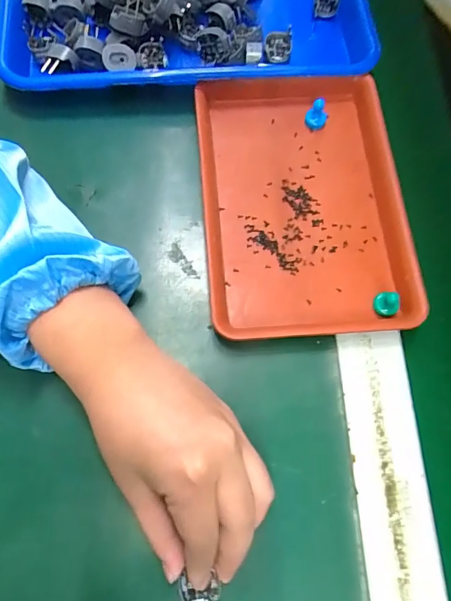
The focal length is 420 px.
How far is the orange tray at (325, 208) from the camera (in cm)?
34.5
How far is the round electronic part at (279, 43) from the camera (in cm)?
38.7
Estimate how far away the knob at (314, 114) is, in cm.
36.9
